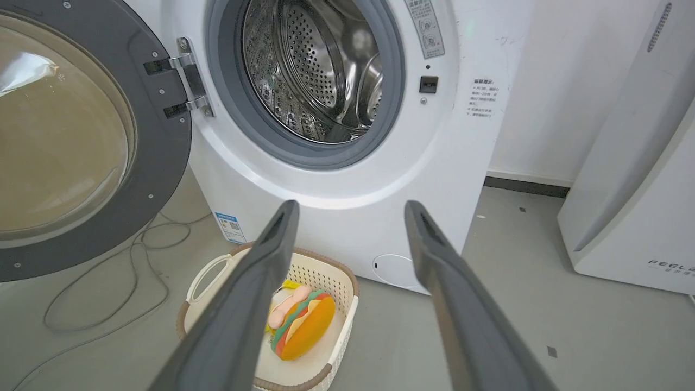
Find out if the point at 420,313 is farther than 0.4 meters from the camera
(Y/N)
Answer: Y
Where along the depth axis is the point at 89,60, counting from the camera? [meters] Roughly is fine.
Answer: 0.36 meters
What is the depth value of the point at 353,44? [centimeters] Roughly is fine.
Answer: 72 centimeters
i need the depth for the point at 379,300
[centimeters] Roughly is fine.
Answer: 63 centimeters
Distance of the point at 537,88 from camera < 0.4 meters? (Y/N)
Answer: N
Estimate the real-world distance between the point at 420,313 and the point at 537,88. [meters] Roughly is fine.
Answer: 0.67 meters
